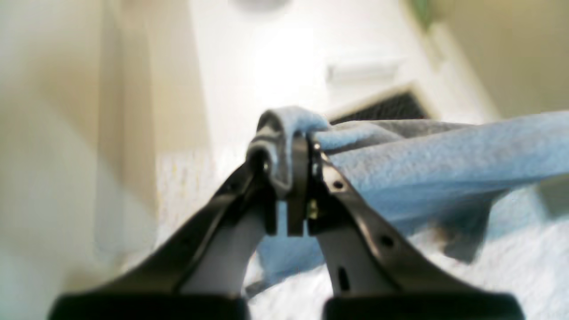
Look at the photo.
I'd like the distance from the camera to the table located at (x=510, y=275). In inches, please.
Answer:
About 20.6 inches.
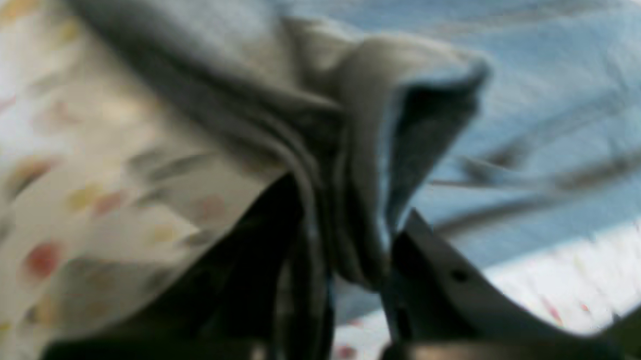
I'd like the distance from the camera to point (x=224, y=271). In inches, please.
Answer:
About 2.5 inches.
